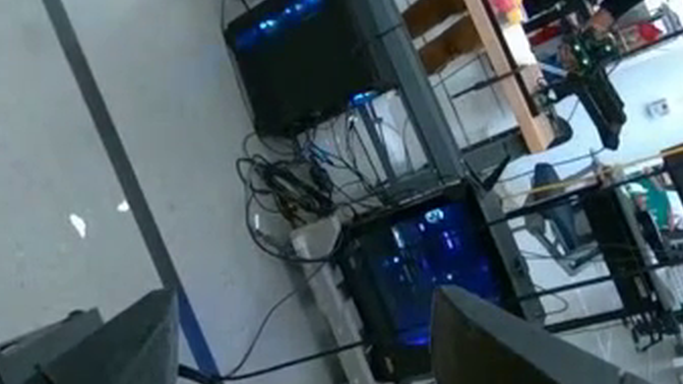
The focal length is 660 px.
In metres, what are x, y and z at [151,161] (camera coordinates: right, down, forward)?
(-0.540, -0.087, 1.809)

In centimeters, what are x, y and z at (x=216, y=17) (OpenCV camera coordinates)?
(-47.2, -65.5, 243.0)

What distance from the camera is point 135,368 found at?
0.074 m

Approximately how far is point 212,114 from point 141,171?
470 mm

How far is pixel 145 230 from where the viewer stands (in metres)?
1.686

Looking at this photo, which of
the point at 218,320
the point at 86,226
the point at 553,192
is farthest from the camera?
the point at 553,192

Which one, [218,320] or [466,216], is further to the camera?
[466,216]

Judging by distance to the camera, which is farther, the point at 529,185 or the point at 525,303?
the point at 529,185

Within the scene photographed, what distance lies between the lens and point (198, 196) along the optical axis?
1940 mm

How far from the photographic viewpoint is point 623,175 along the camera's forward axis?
99.40 inches

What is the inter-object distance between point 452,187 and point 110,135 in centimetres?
105.1

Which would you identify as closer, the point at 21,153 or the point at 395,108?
the point at 21,153

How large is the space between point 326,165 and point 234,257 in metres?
0.707

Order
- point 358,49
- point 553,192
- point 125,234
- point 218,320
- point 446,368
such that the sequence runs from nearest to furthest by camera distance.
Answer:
point 446,368, point 125,234, point 218,320, point 358,49, point 553,192

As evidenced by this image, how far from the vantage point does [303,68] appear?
2.335 meters

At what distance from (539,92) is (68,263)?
5.487 feet

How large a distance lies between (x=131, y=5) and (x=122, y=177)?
63.3 cm

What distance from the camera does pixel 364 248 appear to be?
7.384 feet

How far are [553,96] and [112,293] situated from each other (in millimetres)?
1816

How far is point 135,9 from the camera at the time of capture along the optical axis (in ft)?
6.569

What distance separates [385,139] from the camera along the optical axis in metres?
2.796

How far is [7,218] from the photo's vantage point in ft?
4.308

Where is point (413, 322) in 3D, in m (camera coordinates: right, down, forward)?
(0.226, 0.426, 2.204)
